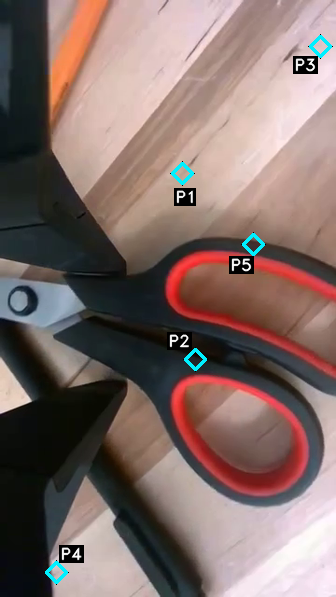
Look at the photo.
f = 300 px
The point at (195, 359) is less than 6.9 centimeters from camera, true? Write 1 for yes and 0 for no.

0

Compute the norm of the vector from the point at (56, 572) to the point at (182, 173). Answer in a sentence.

The distance of the point at (56, 572) from the point at (182, 173) is about 14.8 centimeters.

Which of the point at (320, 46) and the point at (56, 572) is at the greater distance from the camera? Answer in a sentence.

As for the point at (320, 46) and the point at (56, 572), the farther away is the point at (56, 572).

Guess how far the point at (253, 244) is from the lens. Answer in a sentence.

The camera is separated from the point at (253, 244) by 8.2 centimeters.

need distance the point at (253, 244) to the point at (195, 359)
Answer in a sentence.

The direct distance between the point at (253, 244) and the point at (195, 359) works out to 3.6 centimeters.

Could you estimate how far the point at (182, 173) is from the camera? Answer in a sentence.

From the viewpoint of this photo, the point at (182, 173) is 9.7 centimeters away.

